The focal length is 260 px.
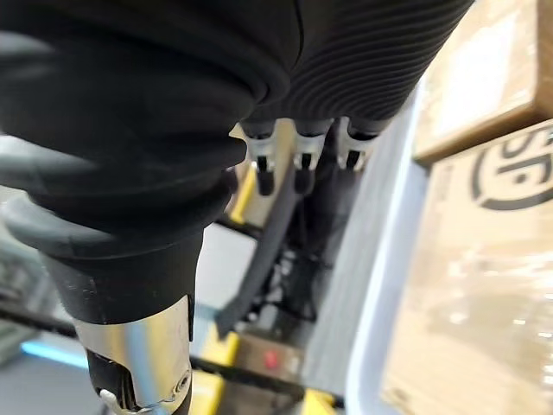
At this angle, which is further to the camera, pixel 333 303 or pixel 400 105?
pixel 333 303

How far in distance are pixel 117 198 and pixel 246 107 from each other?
3.6 centimetres

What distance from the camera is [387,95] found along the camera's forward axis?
0.084 meters

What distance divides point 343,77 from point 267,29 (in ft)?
0.109

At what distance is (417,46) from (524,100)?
242 mm

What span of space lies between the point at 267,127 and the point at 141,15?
0.079m

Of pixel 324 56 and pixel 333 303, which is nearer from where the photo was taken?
pixel 324 56

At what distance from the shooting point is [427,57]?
7.1 centimetres

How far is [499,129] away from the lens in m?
0.246

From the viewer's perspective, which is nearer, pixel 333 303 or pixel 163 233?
pixel 163 233

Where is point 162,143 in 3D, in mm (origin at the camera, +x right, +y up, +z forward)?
(-22, 15, 53)

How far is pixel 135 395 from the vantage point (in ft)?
0.277

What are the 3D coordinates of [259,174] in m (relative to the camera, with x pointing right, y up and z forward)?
(-0.007, 0.025, 0.149)

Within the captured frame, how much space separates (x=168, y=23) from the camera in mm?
43

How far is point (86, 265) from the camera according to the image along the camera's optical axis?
63mm

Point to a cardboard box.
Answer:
(467,293)

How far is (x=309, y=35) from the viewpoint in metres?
0.060

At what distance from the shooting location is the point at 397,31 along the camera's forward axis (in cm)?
6.1
